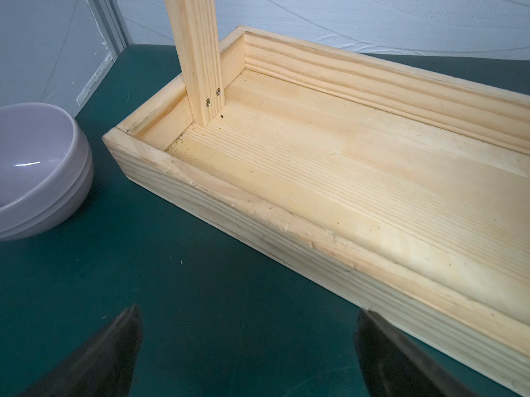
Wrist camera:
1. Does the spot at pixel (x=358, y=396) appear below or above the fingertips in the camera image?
below
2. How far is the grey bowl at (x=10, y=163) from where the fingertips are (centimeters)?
26.7 centimeters
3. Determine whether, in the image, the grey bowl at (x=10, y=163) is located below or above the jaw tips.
above
